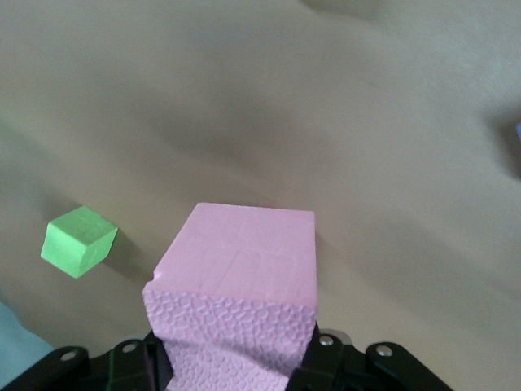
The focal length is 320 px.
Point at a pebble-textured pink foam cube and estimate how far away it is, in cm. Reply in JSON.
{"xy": [230, 296], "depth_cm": 11.2}
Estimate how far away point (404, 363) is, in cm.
9.9
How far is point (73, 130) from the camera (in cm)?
39.6
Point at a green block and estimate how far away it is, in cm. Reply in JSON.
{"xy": [80, 236], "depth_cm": 39.6}
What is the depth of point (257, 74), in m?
0.292
